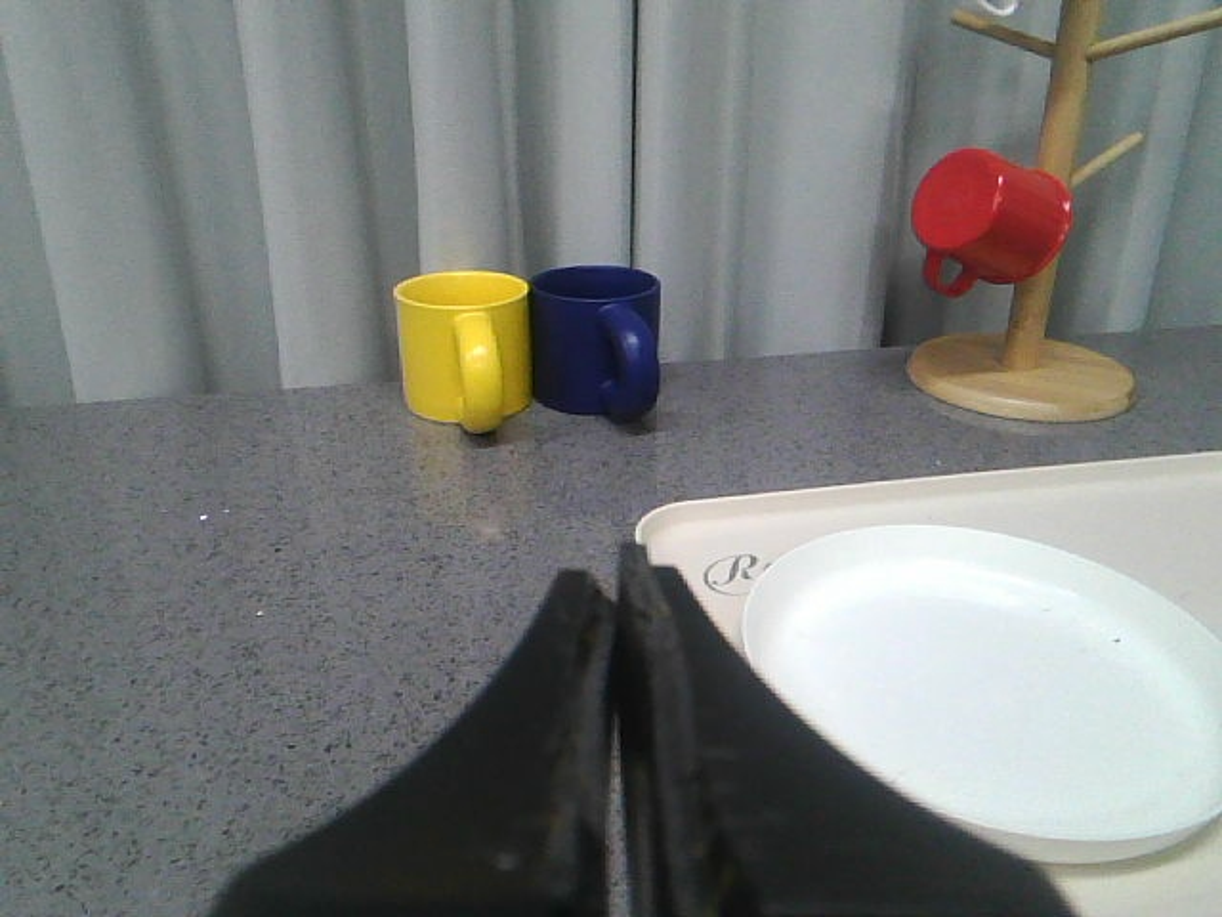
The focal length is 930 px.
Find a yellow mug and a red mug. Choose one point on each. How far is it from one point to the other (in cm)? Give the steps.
Yellow mug: pixel (464, 329), depth ≈ 57.5 cm
Red mug: pixel (990, 214), depth ≈ 55.3 cm
Gap across the image ≈ 31.9 cm
Depth gap = 57.5 − 55.3 = 2.2 cm
Total distance = √(gap across the image² + depth gap²) = √(31.9² + 2.2²) = 32.0 cm
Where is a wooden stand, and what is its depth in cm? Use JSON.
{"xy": [1016, 373], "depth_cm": 66.1}
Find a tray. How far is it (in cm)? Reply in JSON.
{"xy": [1142, 516], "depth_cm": 49.4}
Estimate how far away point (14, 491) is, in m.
0.536
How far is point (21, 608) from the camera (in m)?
0.430
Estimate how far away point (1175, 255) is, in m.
0.785
